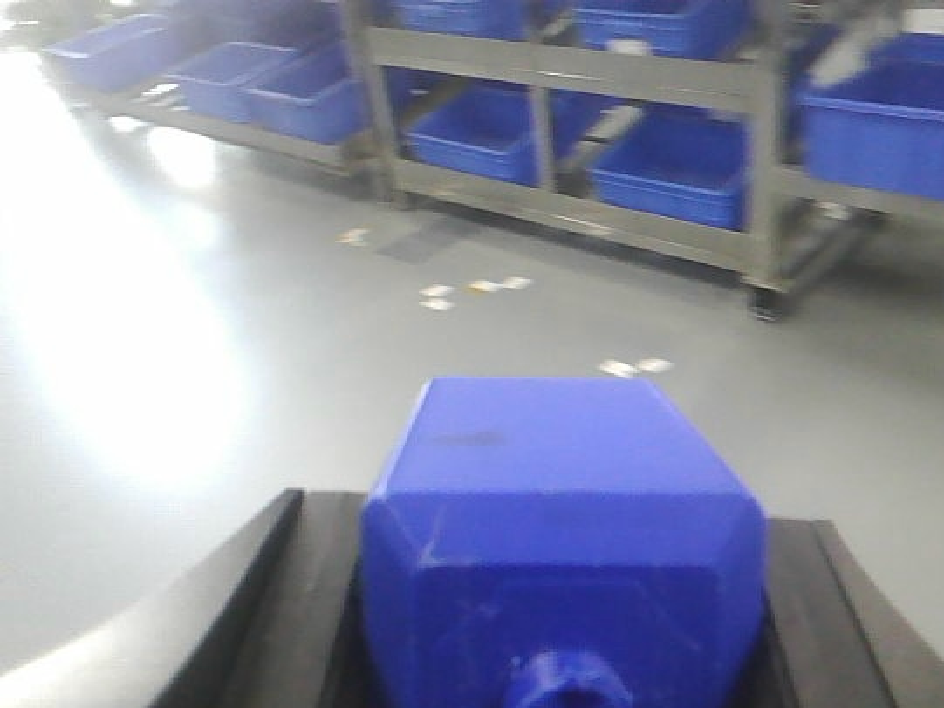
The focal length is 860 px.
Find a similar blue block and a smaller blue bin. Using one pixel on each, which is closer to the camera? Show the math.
Similar blue block: at (564, 562), depth ≈ 8.4 cm
Smaller blue bin: at (215, 79), depth ≈ 304.3 cm
Comparison: 8.4 < 304.3
Closer to the camera: similar blue block
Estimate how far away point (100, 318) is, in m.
2.38
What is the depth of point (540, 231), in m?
2.60
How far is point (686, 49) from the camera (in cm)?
190.6
